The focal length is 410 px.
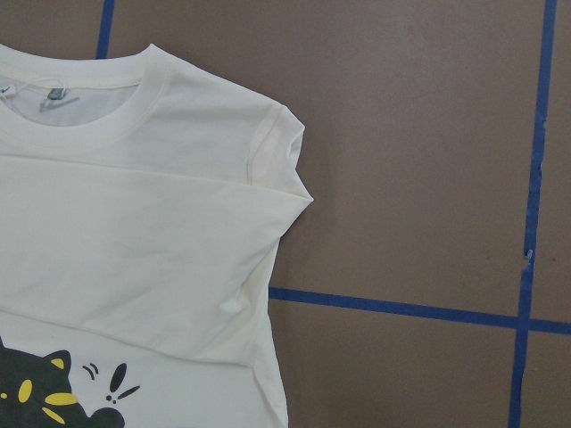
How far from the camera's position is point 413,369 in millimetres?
349

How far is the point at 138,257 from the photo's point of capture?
0.36 m

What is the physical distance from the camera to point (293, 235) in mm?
362

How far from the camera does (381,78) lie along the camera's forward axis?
369 mm

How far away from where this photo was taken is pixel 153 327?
35.3 centimetres

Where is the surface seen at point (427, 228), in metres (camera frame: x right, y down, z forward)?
(0.122, 0.014, 0.357)

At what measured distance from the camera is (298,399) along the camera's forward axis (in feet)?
1.15

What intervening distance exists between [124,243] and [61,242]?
5.6 centimetres

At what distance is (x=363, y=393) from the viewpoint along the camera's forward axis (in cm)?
34.9

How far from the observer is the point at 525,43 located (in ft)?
1.20

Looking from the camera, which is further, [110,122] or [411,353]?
[110,122]

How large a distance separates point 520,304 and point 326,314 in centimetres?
16.4

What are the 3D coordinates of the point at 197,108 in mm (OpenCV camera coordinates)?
(-81, -94, 373)

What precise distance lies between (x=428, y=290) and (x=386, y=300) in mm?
37

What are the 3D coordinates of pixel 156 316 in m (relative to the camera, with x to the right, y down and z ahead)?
(-0.112, 0.089, 0.354)

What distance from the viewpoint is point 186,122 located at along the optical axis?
14.69 inches

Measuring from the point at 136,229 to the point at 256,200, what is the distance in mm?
108

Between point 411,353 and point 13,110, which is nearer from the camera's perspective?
point 411,353

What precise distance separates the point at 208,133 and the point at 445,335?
0.27m

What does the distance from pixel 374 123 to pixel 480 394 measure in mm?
248
